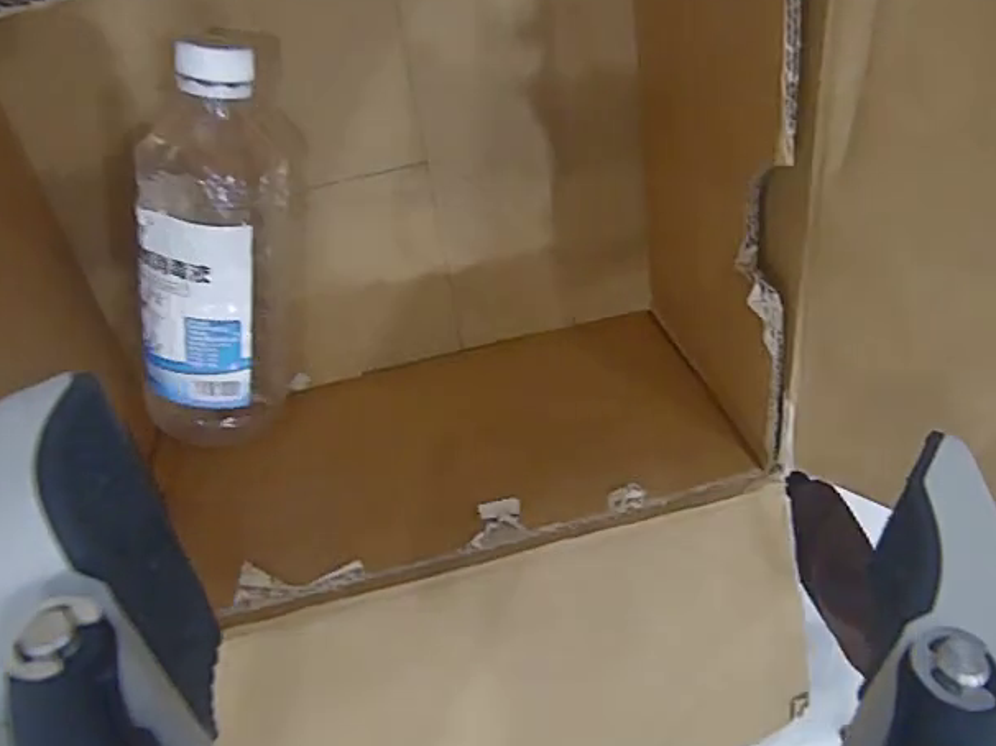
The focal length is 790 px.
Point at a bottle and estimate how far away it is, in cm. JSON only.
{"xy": [216, 176], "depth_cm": 33.0}
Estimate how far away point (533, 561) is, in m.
0.331
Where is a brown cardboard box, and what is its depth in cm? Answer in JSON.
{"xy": [714, 151], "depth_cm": 31.9}
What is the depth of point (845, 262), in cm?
27.5
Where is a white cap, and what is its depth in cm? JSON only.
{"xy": [209, 68], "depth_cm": 31.6}
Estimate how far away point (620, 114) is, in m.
0.398
